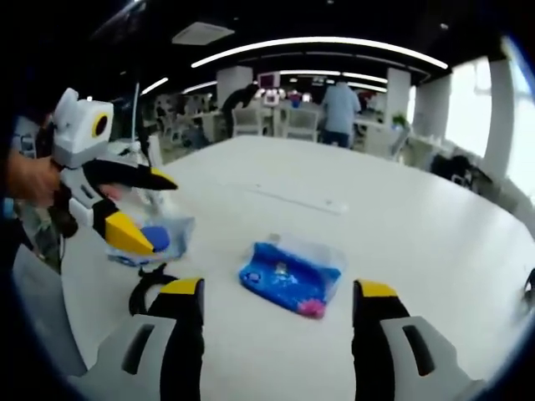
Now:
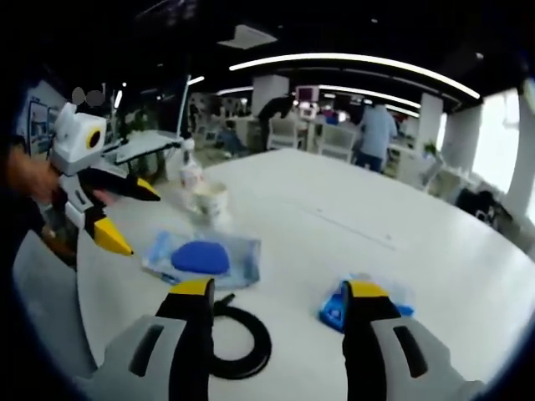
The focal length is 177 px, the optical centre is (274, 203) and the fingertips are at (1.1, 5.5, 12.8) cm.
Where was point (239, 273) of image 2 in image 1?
[175, 248]
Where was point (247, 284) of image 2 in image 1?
[179, 255]
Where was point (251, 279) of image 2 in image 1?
[182, 251]
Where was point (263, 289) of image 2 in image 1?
[194, 258]
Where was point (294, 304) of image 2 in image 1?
[218, 270]
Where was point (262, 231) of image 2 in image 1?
[201, 211]
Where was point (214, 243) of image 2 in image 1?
[159, 227]
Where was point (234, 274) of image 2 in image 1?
[171, 249]
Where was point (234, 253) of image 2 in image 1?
[173, 232]
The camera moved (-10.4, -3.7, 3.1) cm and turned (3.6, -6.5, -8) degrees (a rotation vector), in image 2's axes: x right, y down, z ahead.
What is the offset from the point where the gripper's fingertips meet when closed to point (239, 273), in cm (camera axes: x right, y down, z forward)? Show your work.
In image 1: (175, 248)
Lens distortion: too large to triangulate
Estimated depth ≈ 26.1 cm
Right of the camera ≈ -5.6 cm
Down from the camera ≈ 11.2 cm
Offset = (right, down, depth) − fingertips = (-5.6, 11.2, 26.1) − (1.1, 5.5, 12.8) = (-6.7, 5.7, 13.3) cm
Between the fingers? no
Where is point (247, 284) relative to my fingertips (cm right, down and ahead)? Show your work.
In image 1: (179, 255)
Lens distortion: too large to triangulate
Estimated depth ≈ 24.3 cm
Right of the camera ≈ -4.1 cm
Down from the camera ≈ 12.2 cm
Offset = (right, down, depth) − fingertips = (-4.1, 12.2, 24.3) − (1.1, 5.5, 12.8) = (-5.2, 6.7, 11.5) cm
Between the fingers? no
